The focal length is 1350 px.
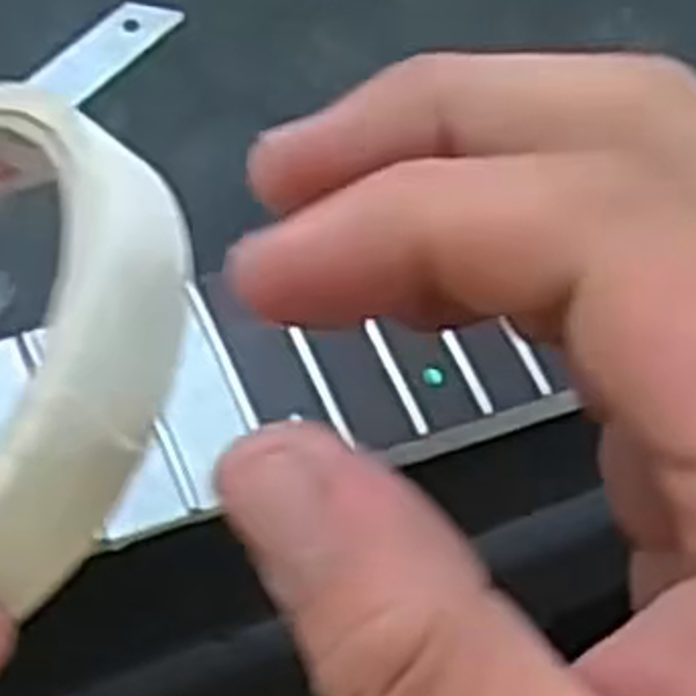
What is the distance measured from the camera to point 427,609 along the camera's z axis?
152 millimetres

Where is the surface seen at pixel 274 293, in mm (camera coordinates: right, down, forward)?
(-9, -7, 170)

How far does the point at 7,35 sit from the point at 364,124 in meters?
0.256

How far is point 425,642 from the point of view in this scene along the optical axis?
0.151 metres

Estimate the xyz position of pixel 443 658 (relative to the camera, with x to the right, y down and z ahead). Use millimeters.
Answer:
(10, 34, 151)

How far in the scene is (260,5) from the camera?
424 millimetres

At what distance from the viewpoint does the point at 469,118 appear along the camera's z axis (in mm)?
176

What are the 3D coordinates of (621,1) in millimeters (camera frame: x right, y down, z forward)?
(88, -112, 435)

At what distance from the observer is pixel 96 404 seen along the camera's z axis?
0.178m

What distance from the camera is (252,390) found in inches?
12.63

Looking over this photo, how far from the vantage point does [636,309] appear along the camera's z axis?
149mm

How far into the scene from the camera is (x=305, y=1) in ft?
1.404

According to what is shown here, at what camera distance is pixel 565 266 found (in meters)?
0.154
